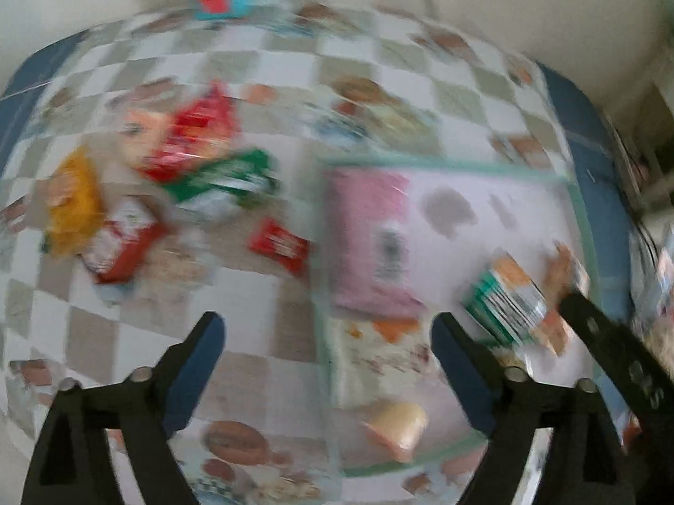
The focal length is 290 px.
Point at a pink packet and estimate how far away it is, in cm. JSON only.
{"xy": [367, 204], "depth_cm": 18.8}
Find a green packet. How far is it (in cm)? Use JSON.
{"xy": [231, 184], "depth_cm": 18.6}
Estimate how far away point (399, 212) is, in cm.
18.9
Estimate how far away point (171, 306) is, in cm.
19.7
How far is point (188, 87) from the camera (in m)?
0.257
